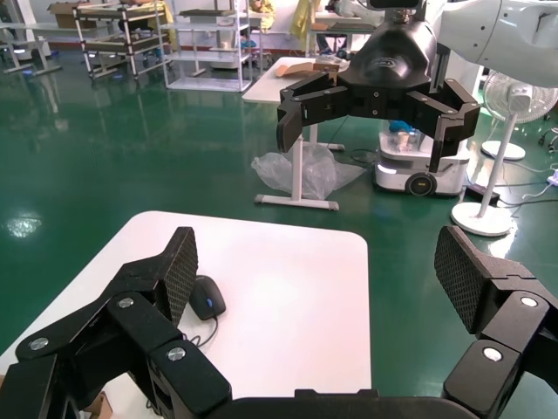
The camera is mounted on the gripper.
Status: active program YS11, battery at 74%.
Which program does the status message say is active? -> YS11
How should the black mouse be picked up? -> Grip its sides gently, and don't tug the cable.
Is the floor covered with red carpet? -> No, it's a shiny green floor.
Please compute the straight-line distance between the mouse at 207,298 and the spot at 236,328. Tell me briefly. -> About 7.1 cm, straight-line.
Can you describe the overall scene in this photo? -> A gripper's black jaws are open over a white table in a workshop-like room with a shiny green floor. A computer accessory with a cord sits on the table, and another robot arm with a black gripper reaches in from the upper right. Shelves, carts and a white fan stand farther back.
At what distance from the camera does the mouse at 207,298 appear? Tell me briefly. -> 64.0 cm.
